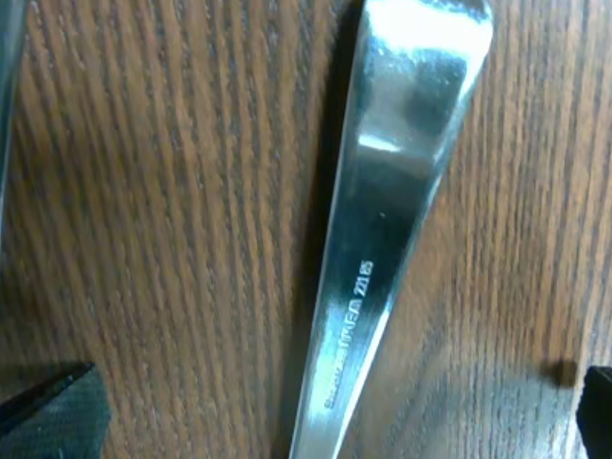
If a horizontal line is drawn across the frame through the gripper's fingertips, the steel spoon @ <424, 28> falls above it.
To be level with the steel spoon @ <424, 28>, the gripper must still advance 5 millimeters.
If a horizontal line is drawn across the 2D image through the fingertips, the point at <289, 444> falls below it.
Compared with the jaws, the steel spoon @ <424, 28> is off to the right.
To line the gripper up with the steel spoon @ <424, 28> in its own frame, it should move 13 millimeters right and 65 millimeters up.
